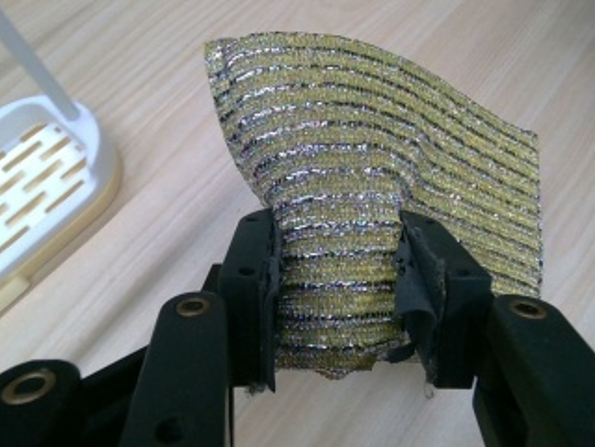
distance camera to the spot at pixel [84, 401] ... 0.061 m.
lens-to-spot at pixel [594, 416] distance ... 0.048 m.
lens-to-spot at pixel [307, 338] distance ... 0.088 m.
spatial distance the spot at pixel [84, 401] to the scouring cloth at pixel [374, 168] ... 0.076 m.
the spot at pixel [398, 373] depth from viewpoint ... 0.173 m.
